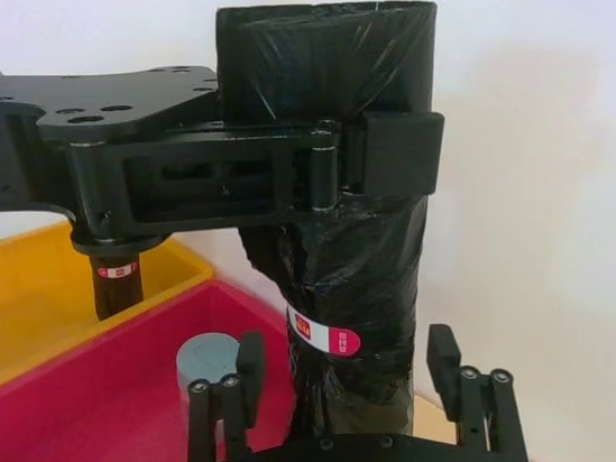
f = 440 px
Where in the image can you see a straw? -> I don't see any straw in this image.
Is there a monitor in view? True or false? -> false
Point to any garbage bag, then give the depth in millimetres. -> column 350, row 257, 108 millimetres
